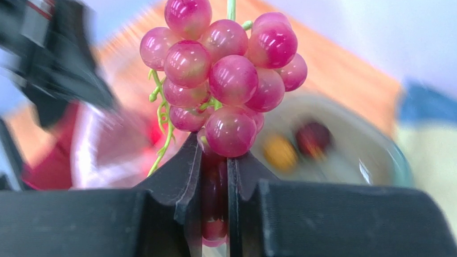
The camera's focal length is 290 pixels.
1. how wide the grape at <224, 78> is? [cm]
Approximately 1.9 centimetres.
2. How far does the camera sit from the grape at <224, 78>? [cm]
Approximately 10.6 centimetres.
